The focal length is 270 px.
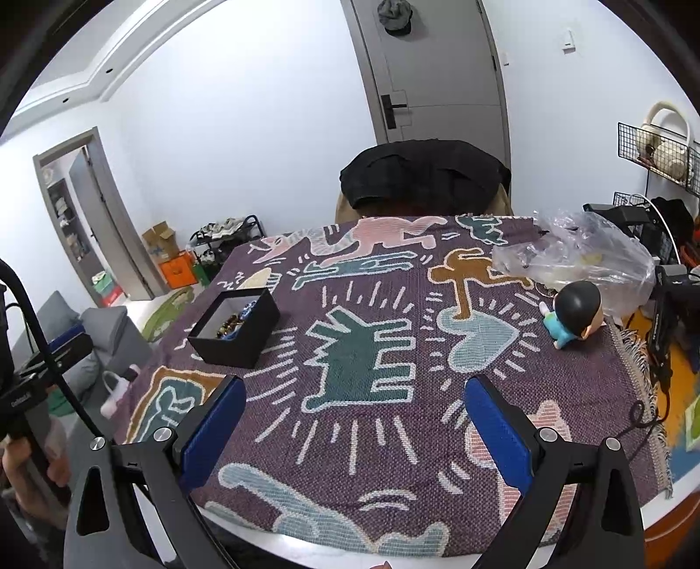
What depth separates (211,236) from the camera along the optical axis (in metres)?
1.863

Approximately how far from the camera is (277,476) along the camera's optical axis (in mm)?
227

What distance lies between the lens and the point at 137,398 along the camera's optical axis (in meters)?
0.328

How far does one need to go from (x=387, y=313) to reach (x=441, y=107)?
5.223 feet

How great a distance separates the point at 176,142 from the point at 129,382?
185.4cm

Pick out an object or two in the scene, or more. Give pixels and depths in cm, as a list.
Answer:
- crumpled plastic bag [582, 254]: 27.9 cm
- doll figurine [569, 317]: 22.9 cm

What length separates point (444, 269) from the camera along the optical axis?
44.0 centimetres

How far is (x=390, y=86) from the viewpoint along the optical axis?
1.250 m

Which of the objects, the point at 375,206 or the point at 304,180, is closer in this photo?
the point at 375,206

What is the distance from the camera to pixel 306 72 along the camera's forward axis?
1240 millimetres

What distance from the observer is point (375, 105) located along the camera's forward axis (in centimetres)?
134.9

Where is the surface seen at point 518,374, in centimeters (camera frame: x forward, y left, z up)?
(25.5, -18.4, -8.2)

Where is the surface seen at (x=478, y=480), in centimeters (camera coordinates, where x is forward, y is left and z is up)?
(18.5, -11.2, -16.2)

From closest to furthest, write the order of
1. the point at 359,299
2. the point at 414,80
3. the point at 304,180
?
the point at 359,299 → the point at 414,80 → the point at 304,180

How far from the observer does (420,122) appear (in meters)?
1.381

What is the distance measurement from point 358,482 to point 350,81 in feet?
6.126

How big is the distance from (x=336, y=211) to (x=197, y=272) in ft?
6.492

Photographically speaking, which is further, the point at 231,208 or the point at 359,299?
the point at 231,208
